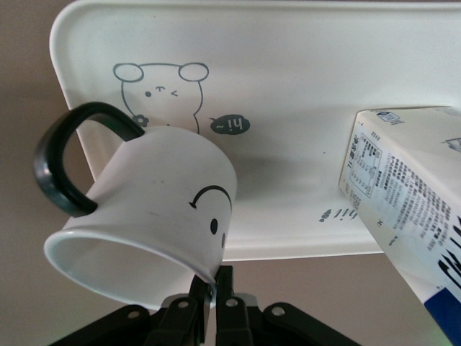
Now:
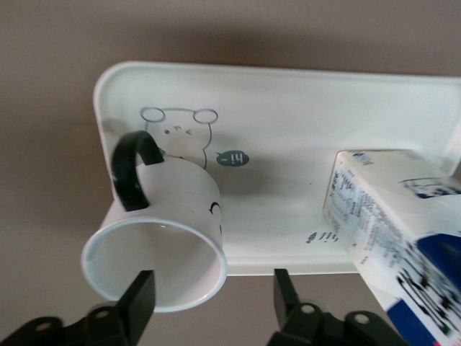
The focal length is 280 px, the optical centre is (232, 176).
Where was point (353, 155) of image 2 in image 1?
[377, 114]
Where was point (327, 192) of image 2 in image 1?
[344, 161]
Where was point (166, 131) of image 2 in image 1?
[147, 93]
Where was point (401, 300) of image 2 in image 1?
[444, 289]
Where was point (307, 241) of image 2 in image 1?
[321, 219]
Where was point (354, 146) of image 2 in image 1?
[378, 104]
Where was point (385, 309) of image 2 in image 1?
[421, 300]
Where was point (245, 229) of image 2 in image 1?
[248, 208]
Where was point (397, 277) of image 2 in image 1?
[440, 262]
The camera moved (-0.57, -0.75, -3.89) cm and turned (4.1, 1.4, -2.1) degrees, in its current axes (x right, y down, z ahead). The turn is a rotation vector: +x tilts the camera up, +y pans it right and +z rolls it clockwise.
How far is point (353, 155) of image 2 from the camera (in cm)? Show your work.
In image 1: (377, 114)
Lens distortion: small
Corrected for the turn = (377, 114) rotated by (-4.1, -1.4, 2.1) degrees = (368, 140)
Parallax in x = 368 − 353 = 15 px
Pixels from centre = 368 − 232 = 136 px
Depth = (focal length × move right − pixels from centre × move ahead) / parallax = (280 × (-0.57) − 136 × (-3.89)) / 15 = (-159.6 − (-529.04)) / 15 = 369.44 / 15 = 24.6 cm
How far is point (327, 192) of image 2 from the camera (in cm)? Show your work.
In image 1: (344, 161)
Lens distortion: small
Corrected for the turn = (344, 161) rotated by (-4.1, -1.4, 2.1) degrees = (336, 185)
Parallax in x = 336 − 327 = 9 px, too small to triangulate
Depth ≈ 26.8 cm
